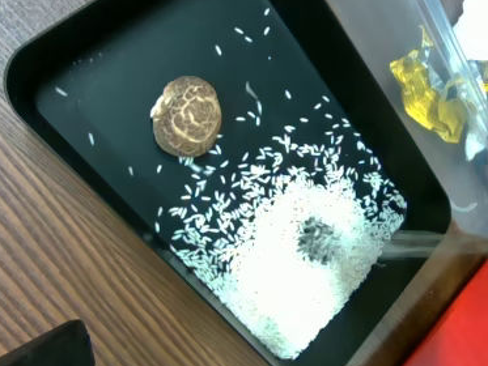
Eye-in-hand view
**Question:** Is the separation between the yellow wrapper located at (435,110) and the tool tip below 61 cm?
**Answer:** yes

